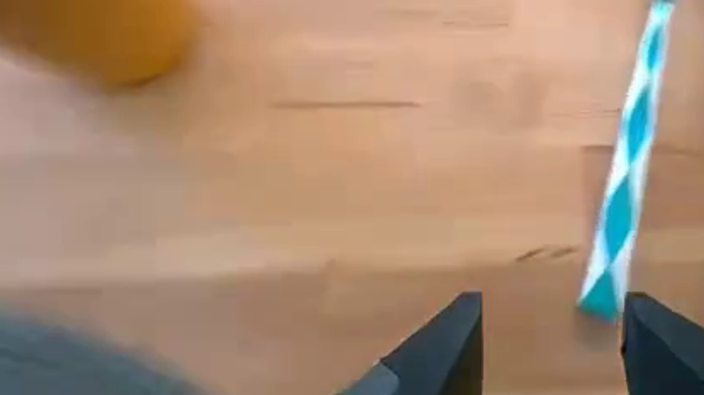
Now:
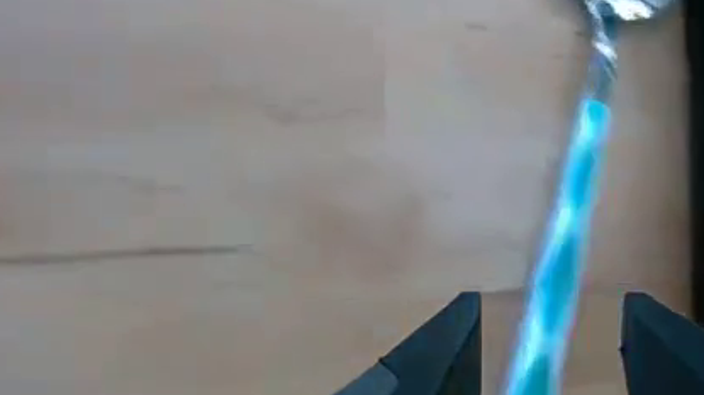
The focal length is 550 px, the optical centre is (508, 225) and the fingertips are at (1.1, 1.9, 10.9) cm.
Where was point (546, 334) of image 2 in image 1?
[629, 161]
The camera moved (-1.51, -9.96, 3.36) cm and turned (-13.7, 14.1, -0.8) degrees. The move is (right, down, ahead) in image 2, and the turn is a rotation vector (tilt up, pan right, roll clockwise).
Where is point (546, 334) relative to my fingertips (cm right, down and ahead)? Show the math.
Same point in image 1: (629, 161)
Lens distortion: small
Without the rotation = (629, 161) rotated by (13.7, -14.1, 0.8) degrees = (496, 25)
Shift in y = 25 - 334 = -309 px
Pixels from centre = 25 - 225 = -200 px
Depth = (focal length * move down - pixels from centre * move ahead) / shift = (550 * (-9.96) - (-200) * 3.36) / (-309) = (-5478 - (-672)) / (-309) = -4806 / (-309) = 15.6 cm
Right of the camera = (x - centre x) * depth / focal length = (546 - 508) * 15.6 / 550 = 1.1 cm
Down from the camera = (y - centre y) * depth / focal length = (334 - 225) * 15.6 / 550 = 3.1 cm
From the fingertips = (right, down, depth) - fingertips = (1.1, 3.1, 15.6) - (1.1, 1.9, 10.9) = (0.0, 1.2, 4.7) cm
Would the fingertips close on that exact spot? no
